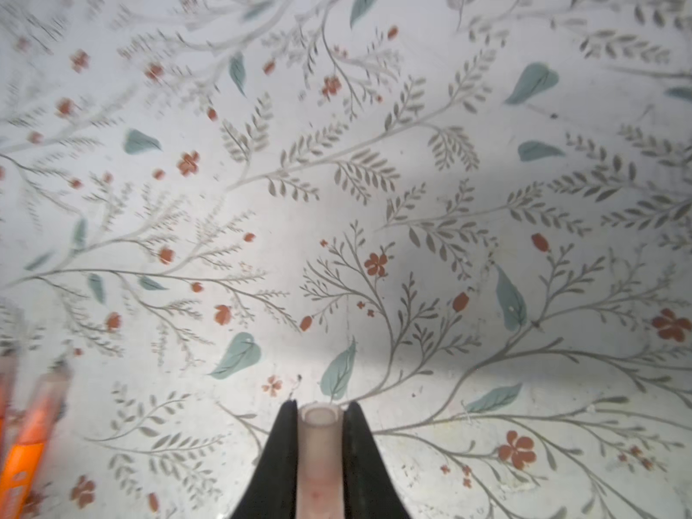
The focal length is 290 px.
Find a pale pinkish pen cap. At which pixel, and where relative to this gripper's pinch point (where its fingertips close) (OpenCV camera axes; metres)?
(320, 453), offset (-0.002, 0.008, -0.003)

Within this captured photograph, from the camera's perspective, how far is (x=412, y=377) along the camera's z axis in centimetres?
15.6

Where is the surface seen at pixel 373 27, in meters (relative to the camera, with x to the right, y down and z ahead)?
(0.017, -0.143, 0.191)

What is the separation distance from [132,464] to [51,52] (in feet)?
1.00

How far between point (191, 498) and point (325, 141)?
209 mm

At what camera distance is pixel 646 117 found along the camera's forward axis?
16.4 centimetres

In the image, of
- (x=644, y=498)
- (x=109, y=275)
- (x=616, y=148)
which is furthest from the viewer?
(x=109, y=275)

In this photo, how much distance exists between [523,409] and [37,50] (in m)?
0.43

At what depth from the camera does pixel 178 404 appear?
166 millimetres

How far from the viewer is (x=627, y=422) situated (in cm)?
14.4

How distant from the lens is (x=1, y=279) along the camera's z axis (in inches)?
7.60

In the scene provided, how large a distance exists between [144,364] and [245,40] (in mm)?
216

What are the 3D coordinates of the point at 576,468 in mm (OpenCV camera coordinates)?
(105, 89, 143)

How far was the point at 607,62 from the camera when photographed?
171 millimetres

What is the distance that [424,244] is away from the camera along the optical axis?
166 millimetres

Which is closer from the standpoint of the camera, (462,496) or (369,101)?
(462,496)

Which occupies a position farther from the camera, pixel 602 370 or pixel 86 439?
pixel 86 439

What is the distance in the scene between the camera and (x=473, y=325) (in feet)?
0.51
